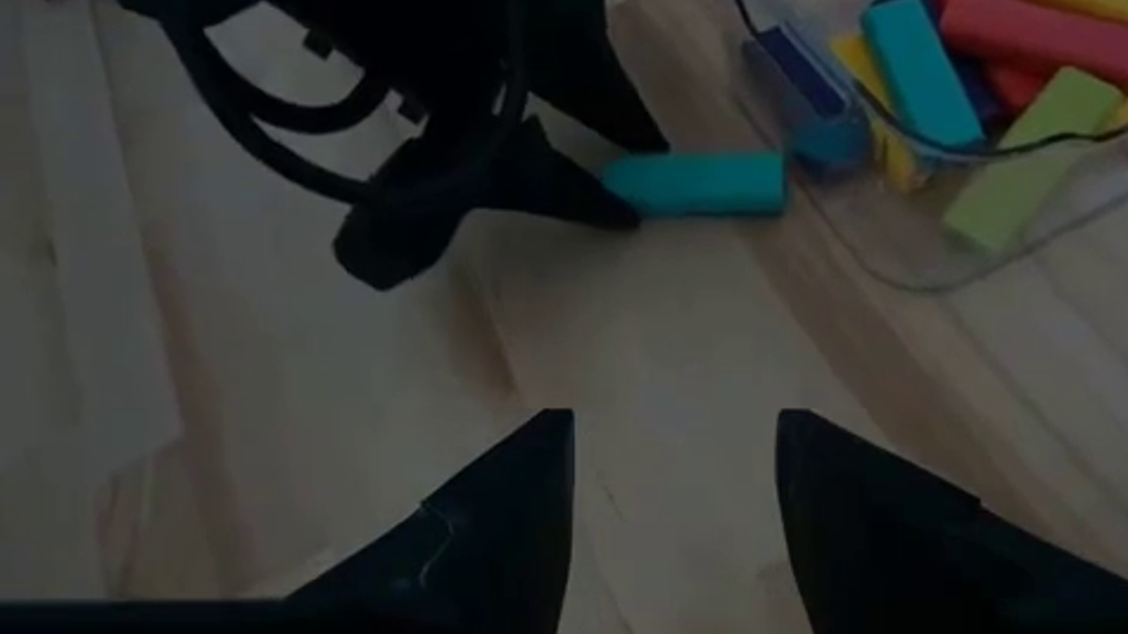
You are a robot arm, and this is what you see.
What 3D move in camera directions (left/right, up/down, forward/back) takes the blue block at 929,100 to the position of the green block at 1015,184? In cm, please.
Right: 2.9 centimeters, down: 3.3 centimeters, back: 0.8 centimeters
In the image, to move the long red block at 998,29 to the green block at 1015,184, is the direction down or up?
Down
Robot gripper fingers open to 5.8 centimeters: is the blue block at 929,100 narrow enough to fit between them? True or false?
True
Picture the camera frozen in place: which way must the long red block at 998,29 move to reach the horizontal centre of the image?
Left
